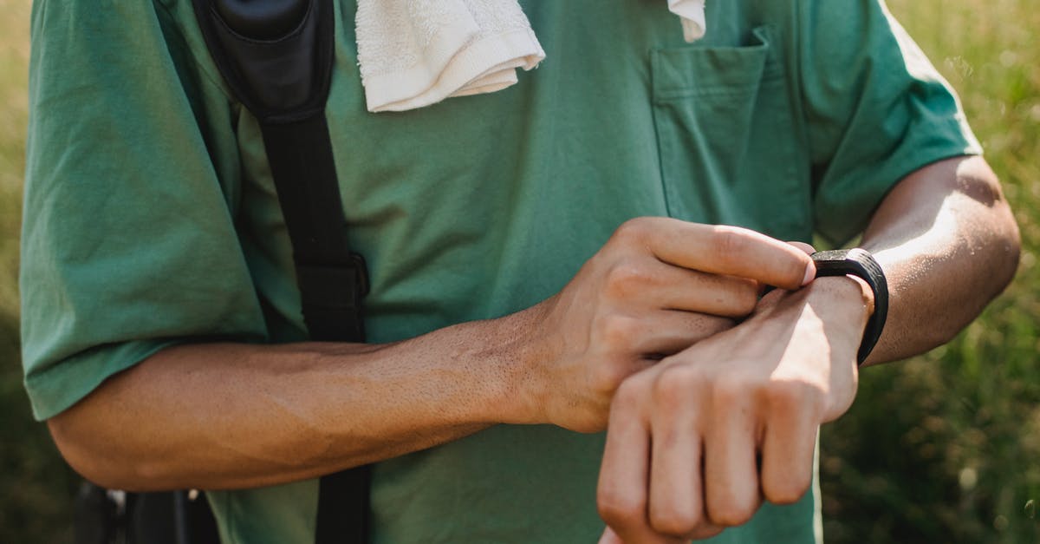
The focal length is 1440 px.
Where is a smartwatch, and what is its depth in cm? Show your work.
Position in the image: (867, 274)
Edges: (842, 249), (880, 337)
Apparent span = √((880 - 842)² + (337 - 249)²) = 96 px
True span ≈ 4.8 cm
Distance from the camera = focal length · true span / apparent span = 1440 · 4.8 / 96 = 72.0 cm
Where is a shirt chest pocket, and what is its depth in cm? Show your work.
Position in the image: (730, 138)
Edges: (695, 48), (774, 236)
Apparent span = √((774 - 695)² + (236 - 48)²) = 204 px
True span ≈ 12.5 cm
Distance from the camera = focal length · true span / apparent span = 1440 · 12.5 / 204 = 88.2 cm
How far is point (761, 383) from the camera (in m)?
0.641
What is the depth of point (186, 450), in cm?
79.3
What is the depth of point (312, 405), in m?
0.774
